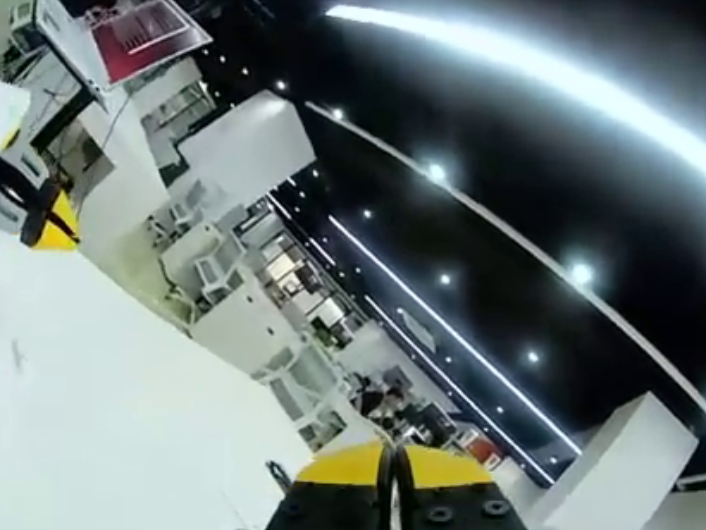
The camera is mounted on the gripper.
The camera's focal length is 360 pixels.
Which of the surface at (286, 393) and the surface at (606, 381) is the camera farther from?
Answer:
The surface at (606, 381) lies farther out.
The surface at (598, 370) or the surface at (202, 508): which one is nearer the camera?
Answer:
Looks like the surface at (202, 508).
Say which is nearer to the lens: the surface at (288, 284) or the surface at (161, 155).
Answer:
That's the surface at (161, 155).
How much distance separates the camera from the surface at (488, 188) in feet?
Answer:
The surface at (488, 188) sits about 9.9 feet away.
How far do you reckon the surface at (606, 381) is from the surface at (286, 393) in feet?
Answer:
I'd say 10.3 feet.
